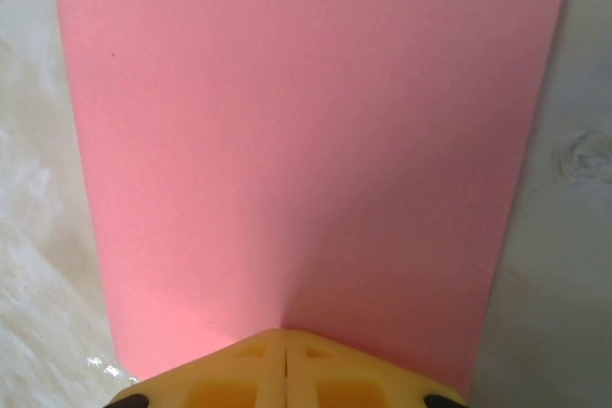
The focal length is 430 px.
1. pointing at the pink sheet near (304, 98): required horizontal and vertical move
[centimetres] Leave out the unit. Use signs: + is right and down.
(0.2, -5.5)
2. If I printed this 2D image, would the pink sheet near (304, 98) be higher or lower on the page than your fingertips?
higher
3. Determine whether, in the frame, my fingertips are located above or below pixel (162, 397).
above
